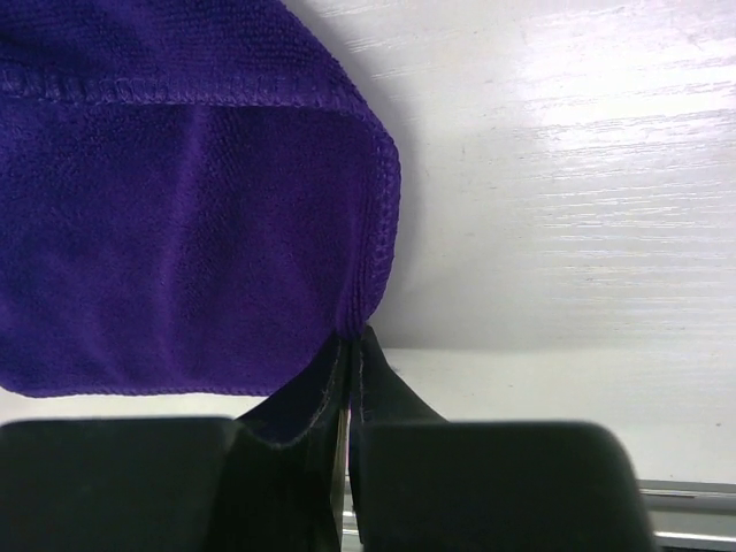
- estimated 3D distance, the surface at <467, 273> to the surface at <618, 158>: 46 millimeters
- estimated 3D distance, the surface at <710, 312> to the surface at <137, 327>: 176 millimeters
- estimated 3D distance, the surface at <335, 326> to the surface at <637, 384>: 95 millimeters
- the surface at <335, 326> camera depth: 140 millimeters
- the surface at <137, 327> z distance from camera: 157 millimeters
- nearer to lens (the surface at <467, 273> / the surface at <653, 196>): the surface at <653, 196>
